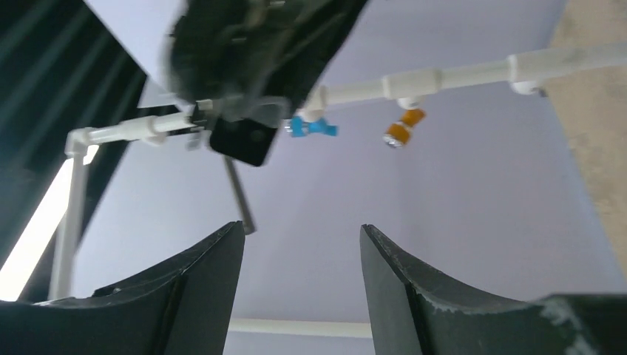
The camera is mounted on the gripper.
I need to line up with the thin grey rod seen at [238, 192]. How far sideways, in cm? 12.8 centimeters left.
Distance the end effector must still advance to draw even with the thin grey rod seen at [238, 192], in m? 0.265 meters.
